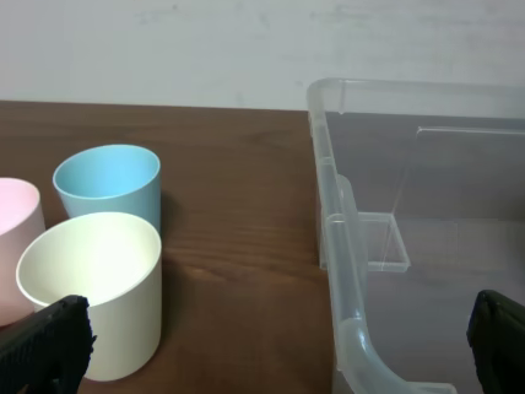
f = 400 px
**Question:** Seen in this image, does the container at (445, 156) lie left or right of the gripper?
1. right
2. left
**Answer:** 1

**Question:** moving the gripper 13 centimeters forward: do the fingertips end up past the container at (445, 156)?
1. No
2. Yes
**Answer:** 1

